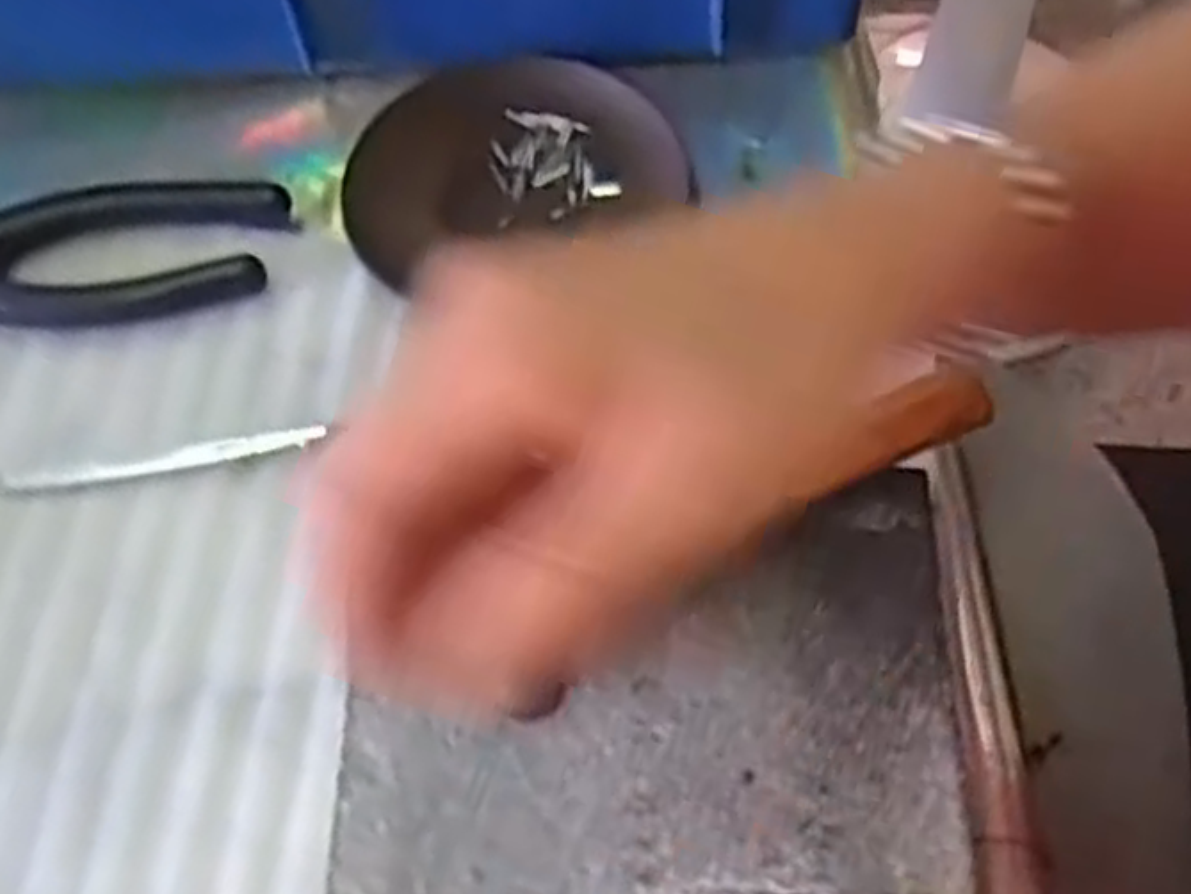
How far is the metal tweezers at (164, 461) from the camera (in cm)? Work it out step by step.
Edges: (0, 490), (327, 435)
Actual span across the line of sight ≈ 10.3 cm
Apparent span = √((327 - 0)² + (490 - 435)²) = 332 px
Focal length ≈ 1320 px
Distance = focal length × actual span / apparent span = 1320 × 10.3 / 332 = 41.0 cm
